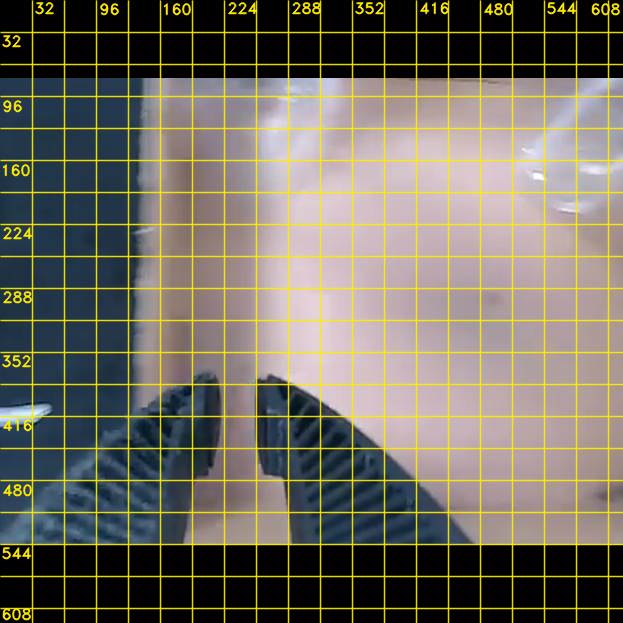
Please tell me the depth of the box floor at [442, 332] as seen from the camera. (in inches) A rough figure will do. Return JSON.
{"estimate_in": 8}
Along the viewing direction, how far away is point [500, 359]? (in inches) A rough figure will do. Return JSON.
{"estimate_in": 8}
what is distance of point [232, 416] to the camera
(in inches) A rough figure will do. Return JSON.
{"estimate_in": 8}
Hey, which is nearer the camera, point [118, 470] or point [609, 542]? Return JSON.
{"estimate": "point [118, 470]"}
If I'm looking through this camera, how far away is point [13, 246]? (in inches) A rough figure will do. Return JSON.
{"estimate_in": 8}
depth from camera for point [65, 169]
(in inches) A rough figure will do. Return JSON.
{"estimate_in": 8}
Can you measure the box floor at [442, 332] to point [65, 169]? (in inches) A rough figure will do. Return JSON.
{"estimate_in": 5}
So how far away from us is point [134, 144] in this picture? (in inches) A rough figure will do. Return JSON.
{"estimate_in": 8}
